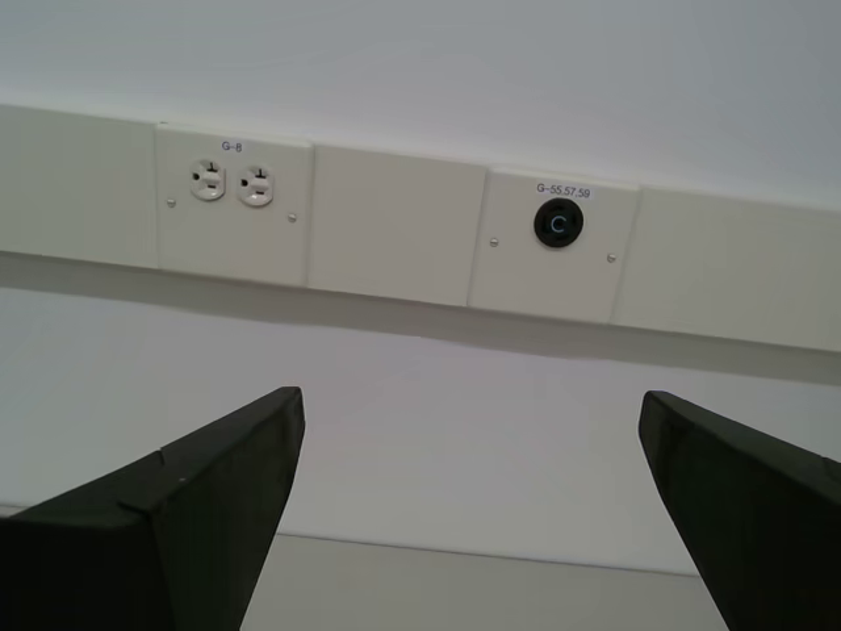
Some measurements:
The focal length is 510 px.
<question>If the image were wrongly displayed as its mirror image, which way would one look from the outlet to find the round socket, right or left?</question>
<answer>left</answer>
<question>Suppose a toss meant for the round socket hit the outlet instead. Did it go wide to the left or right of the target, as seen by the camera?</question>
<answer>left</answer>
